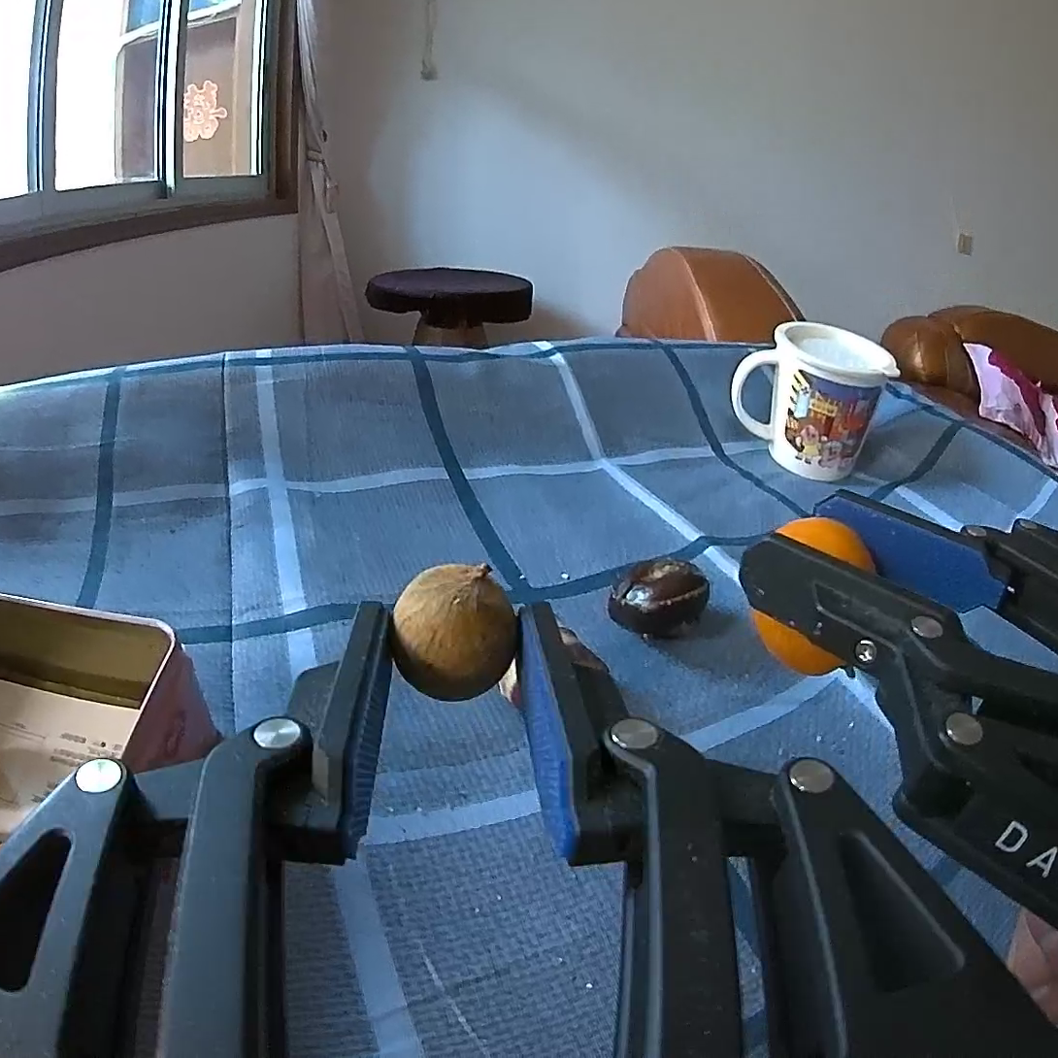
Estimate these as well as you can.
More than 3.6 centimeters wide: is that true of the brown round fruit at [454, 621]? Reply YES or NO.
NO
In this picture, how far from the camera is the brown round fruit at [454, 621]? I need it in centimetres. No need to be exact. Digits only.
11
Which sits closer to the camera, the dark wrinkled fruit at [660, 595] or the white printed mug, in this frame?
dark wrinkled fruit
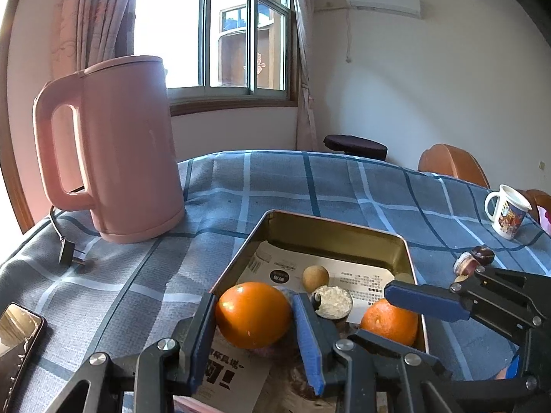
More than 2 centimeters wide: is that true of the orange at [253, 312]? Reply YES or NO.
YES
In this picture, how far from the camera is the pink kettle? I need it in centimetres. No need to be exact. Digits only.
25
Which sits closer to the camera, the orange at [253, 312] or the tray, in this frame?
orange
